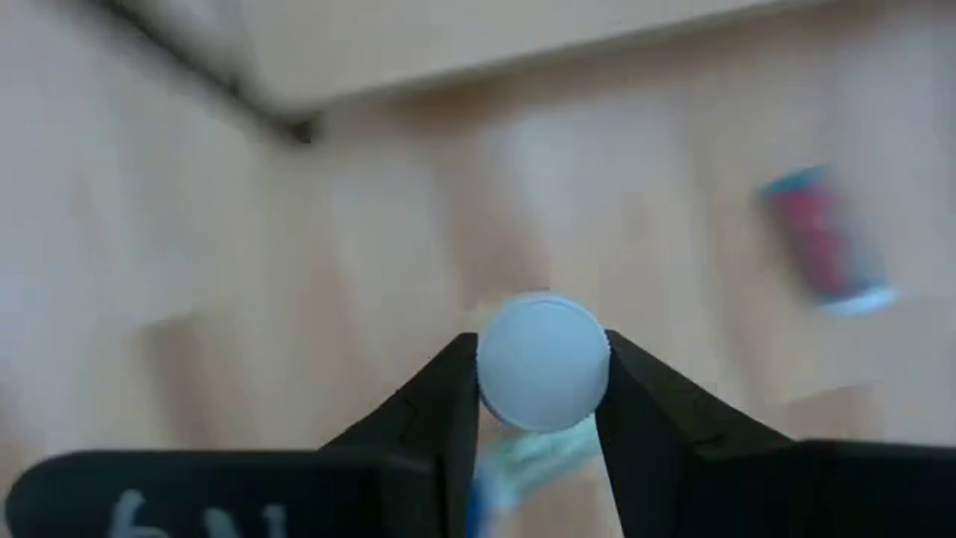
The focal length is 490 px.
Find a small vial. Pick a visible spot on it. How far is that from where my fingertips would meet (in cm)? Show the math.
Where the fingertips would meet: pixel (532, 353), depth ≈ 10.9 cm
Small vial: pixel (838, 260), depth ≈ 20.3 cm
Ahead = object depth − fingertip depth = 20.3 − 10.9 = 9.4 cm
Right of the fingertips ≈ 13.8 cm
Down from the fingertips ≈ -2.3 cm
Distance = √(ahead² + right² + down²) = √(9.4² + 13.8² + (-2.3)²) = 16.9 cm
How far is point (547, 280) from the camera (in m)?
0.211
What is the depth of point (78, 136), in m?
0.191
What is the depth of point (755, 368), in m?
0.222
